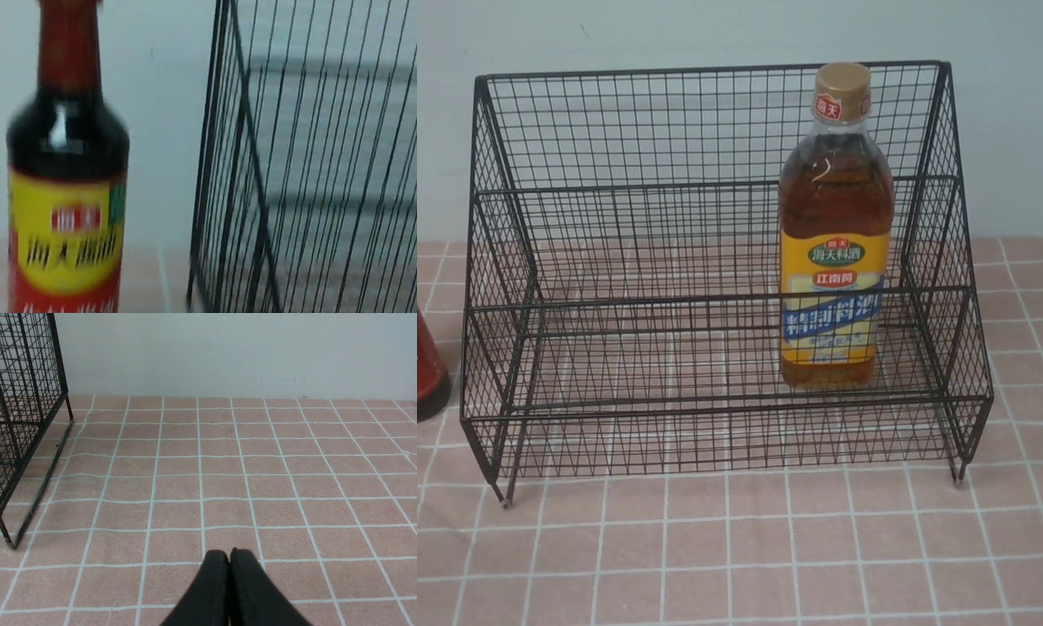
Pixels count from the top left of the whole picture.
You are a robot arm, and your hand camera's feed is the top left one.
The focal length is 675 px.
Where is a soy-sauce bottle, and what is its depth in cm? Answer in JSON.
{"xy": [63, 244], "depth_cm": 33.5}
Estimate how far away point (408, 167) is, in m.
0.609
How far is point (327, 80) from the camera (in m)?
0.566
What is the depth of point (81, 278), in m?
0.347
